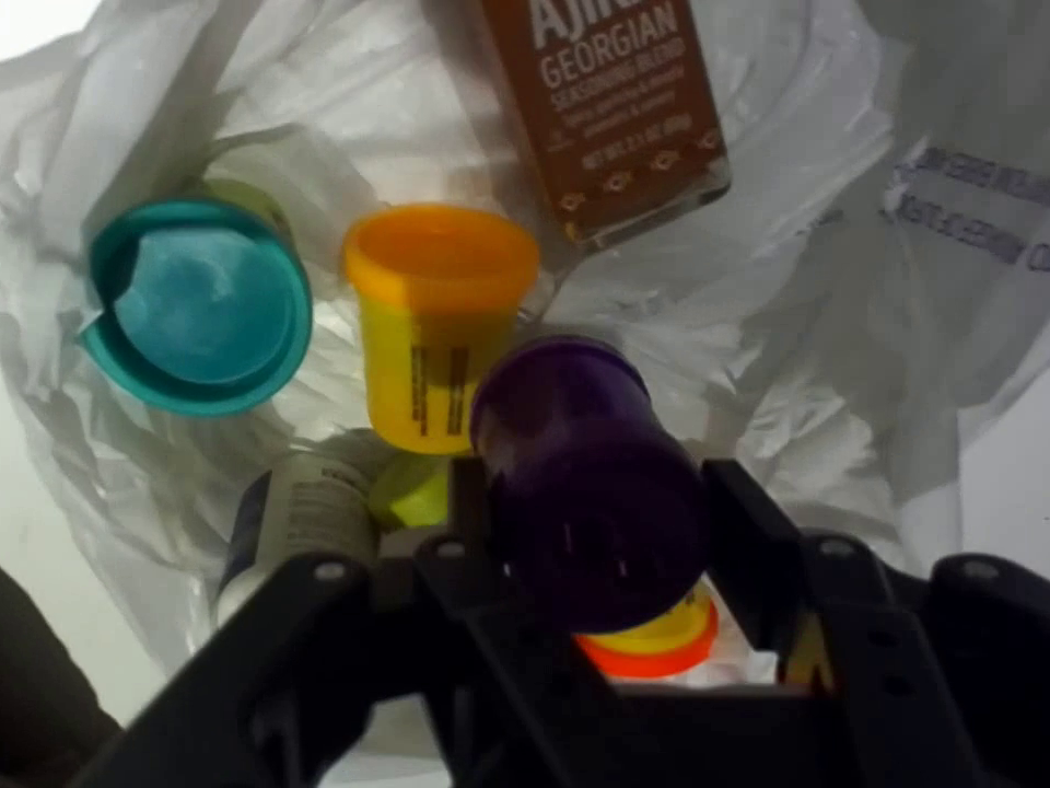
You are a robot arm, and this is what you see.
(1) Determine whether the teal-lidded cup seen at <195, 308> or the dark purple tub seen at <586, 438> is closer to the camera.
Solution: The dark purple tub
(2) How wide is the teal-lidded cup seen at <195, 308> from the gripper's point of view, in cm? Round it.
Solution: About 5 centimetres
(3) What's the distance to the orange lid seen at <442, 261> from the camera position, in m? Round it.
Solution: About 0.20 metres
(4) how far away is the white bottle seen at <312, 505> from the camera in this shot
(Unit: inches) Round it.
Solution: About 9 inches
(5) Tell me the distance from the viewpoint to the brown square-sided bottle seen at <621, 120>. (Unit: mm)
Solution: About 178 millimetres
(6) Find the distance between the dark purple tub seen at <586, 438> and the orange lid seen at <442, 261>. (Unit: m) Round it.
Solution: About 0.07 metres
